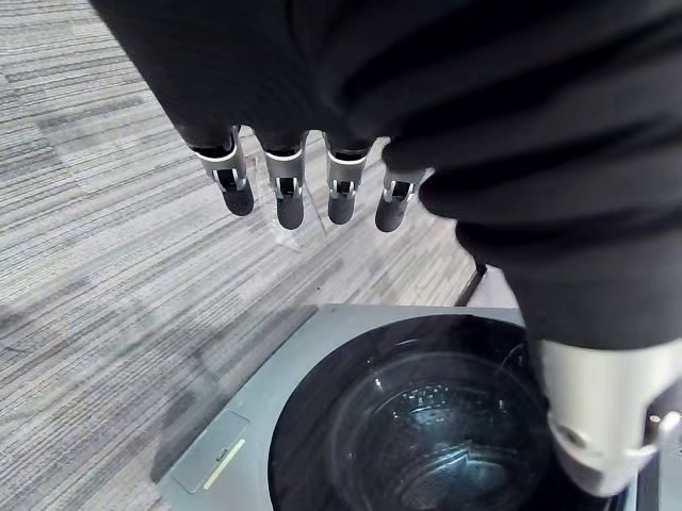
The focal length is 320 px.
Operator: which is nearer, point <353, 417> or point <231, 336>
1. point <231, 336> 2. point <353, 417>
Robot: 2. point <353, 417>
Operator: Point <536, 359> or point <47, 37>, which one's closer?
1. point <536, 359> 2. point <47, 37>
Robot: 1. point <536, 359>
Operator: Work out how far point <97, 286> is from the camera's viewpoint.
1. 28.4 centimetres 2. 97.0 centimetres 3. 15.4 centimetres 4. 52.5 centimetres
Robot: 4. 52.5 centimetres
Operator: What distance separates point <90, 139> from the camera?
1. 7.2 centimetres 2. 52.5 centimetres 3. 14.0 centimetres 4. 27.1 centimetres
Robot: 2. 52.5 centimetres
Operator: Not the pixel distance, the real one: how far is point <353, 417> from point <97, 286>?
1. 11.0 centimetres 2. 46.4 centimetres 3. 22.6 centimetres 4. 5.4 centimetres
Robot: 2. 46.4 centimetres
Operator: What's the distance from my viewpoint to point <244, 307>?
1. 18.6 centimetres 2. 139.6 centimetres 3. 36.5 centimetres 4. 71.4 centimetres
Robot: 4. 71.4 centimetres
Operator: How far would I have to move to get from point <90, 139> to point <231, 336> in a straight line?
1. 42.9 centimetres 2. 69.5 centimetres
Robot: 1. 42.9 centimetres
